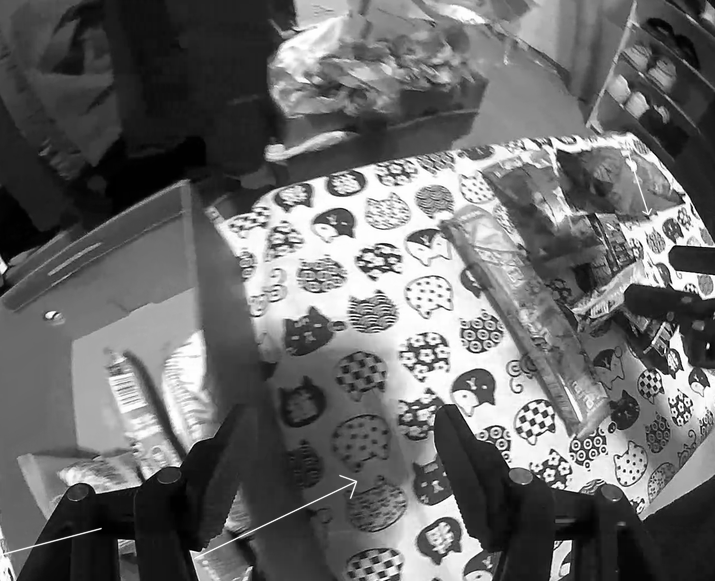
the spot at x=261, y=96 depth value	35.3 cm
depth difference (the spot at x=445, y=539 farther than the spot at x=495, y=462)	10.3 cm
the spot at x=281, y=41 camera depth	43.6 cm
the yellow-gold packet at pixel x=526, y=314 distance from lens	23.9 cm
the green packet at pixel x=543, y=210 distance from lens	26.1 cm
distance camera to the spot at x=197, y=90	31.1 cm
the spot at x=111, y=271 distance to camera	21.5 cm
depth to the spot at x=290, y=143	42.3 cm
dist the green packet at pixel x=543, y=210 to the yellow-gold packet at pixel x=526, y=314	9.8 cm
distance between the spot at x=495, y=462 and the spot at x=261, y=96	42.7 cm
